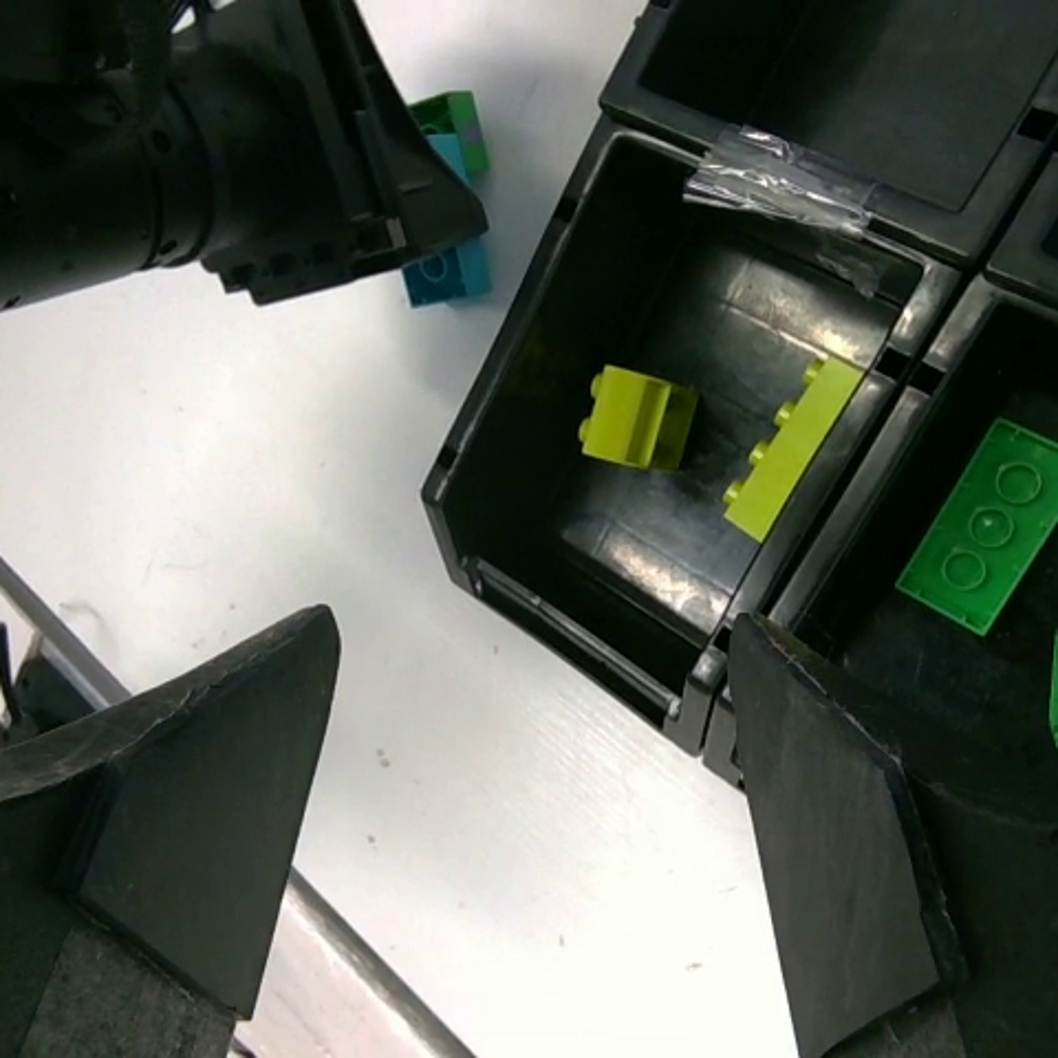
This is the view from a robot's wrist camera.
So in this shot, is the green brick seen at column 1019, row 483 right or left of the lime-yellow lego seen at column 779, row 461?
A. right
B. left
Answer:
A
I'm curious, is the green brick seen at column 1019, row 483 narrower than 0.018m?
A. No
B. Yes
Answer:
A
